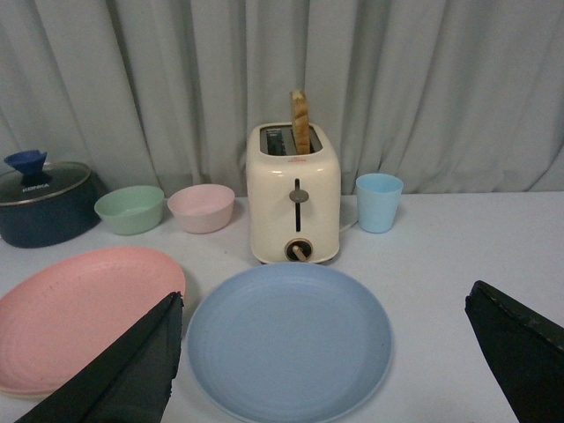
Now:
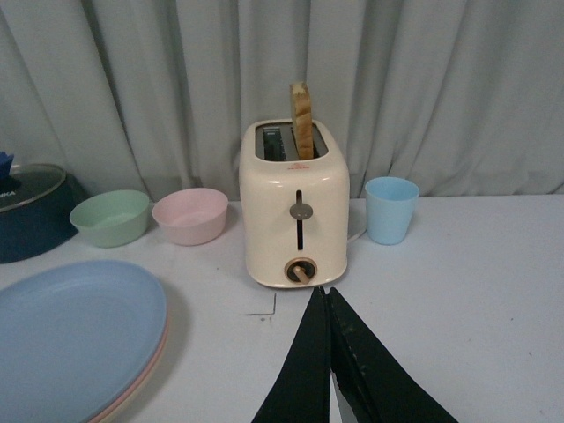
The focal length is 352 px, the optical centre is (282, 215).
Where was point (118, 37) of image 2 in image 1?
[141, 50]
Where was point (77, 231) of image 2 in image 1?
[100, 220]
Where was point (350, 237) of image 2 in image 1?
[342, 226]
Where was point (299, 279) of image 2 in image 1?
[297, 257]
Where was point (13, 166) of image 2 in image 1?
[45, 164]
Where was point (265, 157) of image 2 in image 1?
[268, 152]
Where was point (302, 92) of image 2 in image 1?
[300, 97]
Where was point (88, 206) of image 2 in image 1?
[110, 198]
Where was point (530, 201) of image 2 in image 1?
[506, 197]
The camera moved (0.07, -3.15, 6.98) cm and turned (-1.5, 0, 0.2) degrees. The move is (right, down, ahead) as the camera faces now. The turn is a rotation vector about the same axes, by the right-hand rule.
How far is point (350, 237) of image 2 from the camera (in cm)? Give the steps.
Match in image 1: (342, 226)
Lens distortion: small
With the camera's turn undone = (342, 226) rotated by (1.5, 0, -0.2) degrees = (342, 217)
Shift in y = 217 - 237 = -20 px
Pixels from centre = 217 - 215 = 2 px
Depth = (focal length × move down - pixels from centre × move ahead) / shift = (352 × (-3.15) - 2 × 6.98) / (-20) = (-1108.8 - 13.96) / (-20) = -1122.76 / (-20) = 56.1 cm
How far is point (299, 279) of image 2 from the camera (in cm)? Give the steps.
Match in image 1: (297, 257)
Lens distortion: small
With the camera's turn undone = (297, 257) rotated by (1.5, 0, -0.2) degrees = (297, 248)
Shift in y = 248 - 279 = -31 px
Pixels from centre = 248 - 215 = 33 px
Depth = (focal length × move down - pixels from centre × move ahead) / shift = (352 × (-3.15) - 33 × 6.98) / (-31) = (-1108.8 - 230.34) / (-31) = -1339.14 / (-31) = 43.2 cm
